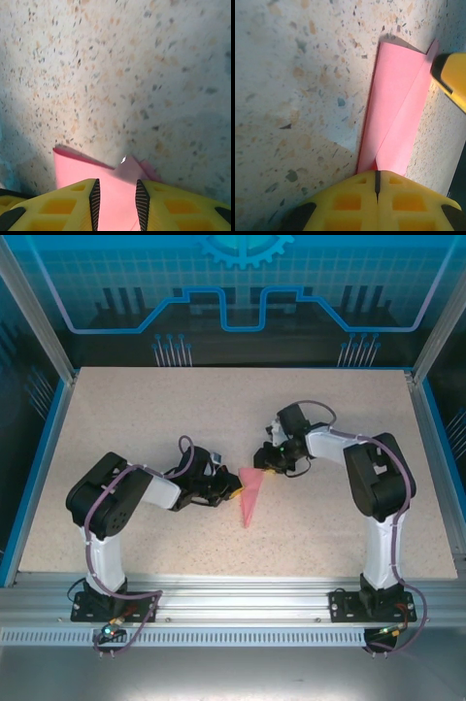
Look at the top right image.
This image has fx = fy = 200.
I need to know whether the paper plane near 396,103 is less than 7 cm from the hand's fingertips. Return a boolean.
true
